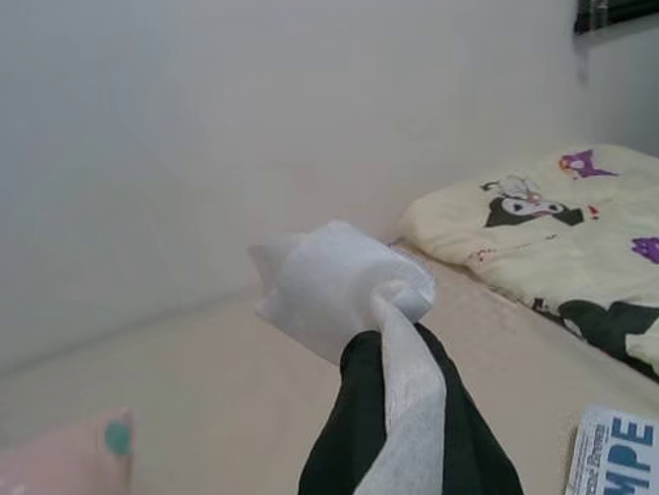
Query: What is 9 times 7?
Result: 63
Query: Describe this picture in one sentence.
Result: A gripper with dark fingers holds a piece of thin white material above a beige bed-like surface, with a cream cartoon-print quilt or pillow to the right and a pale wall behind.
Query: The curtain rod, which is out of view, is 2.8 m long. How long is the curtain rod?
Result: 2.8 m
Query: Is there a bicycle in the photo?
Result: No, there is no bicycle in view.
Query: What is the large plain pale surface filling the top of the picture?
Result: A wall
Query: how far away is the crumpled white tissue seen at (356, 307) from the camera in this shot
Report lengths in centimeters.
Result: 11.7 centimeters
